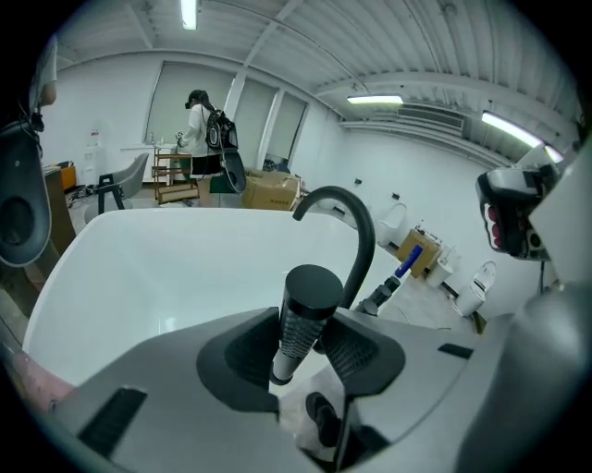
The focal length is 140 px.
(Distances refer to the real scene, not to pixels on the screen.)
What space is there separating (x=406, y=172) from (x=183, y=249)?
4007 millimetres

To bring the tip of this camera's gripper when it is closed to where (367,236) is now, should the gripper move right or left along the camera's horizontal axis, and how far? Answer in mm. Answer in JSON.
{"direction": "right", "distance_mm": 91}

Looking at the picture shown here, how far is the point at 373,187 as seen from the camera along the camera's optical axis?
332.8 cm

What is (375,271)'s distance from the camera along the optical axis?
2.741 ft

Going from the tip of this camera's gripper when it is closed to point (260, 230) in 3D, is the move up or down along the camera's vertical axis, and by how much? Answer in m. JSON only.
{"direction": "up", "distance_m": 0.095}

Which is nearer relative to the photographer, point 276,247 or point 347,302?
point 347,302

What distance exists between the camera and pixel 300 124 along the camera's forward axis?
3164 millimetres

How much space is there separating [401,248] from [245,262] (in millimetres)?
2523

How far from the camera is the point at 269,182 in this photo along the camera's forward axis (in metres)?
2.291

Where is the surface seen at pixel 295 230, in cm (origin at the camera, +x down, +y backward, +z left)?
(-5.0, -89.7, 1.9)

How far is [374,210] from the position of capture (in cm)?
336.7

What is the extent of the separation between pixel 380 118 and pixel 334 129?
1418 millimetres

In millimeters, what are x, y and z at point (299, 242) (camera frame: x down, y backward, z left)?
(30, -967, -6)

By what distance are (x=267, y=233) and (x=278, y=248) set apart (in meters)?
0.140

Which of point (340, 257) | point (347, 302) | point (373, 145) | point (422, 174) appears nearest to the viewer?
point (347, 302)

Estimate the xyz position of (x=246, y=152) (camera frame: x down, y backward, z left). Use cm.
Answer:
(-209.0, -299.5, 126.6)

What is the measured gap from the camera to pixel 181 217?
19.31 inches

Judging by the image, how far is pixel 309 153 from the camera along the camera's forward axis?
369.1cm

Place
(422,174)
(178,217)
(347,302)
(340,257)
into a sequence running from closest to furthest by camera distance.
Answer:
1. (347,302)
2. (178,217)
3. (340,257)
4. (422,174)

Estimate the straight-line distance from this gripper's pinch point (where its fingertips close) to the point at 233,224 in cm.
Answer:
63.0

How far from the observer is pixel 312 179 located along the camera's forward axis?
4.224 metres

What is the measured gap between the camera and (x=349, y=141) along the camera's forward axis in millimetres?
3697

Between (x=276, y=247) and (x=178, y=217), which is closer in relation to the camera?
(x=178, y=217)

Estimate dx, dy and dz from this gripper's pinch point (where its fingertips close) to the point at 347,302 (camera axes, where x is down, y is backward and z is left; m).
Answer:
(0.056, -0.108, -0.075)

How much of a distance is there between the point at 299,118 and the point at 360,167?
7.080 feet

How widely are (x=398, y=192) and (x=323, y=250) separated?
9.802 ft

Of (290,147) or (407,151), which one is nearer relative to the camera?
(407,151)
